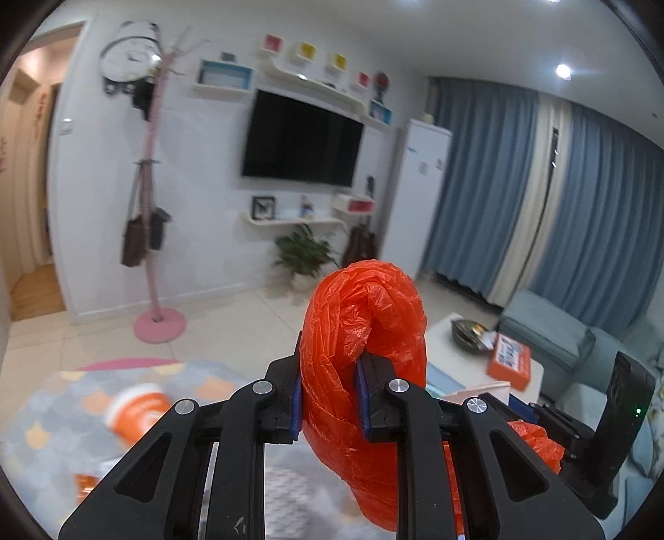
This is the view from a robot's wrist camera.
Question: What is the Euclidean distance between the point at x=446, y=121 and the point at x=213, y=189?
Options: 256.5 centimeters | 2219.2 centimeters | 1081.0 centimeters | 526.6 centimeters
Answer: 256.5 centimeters

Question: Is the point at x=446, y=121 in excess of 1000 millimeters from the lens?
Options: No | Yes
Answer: Yes

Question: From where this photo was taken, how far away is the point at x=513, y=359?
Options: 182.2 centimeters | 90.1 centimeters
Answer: 90.1 centimeters

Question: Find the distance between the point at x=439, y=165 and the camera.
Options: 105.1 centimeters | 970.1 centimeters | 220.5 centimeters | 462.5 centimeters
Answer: 220.5 centimeters

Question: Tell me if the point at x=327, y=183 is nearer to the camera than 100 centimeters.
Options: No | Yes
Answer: No

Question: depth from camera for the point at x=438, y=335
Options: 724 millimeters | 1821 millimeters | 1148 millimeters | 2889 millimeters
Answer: 1148 millimeters

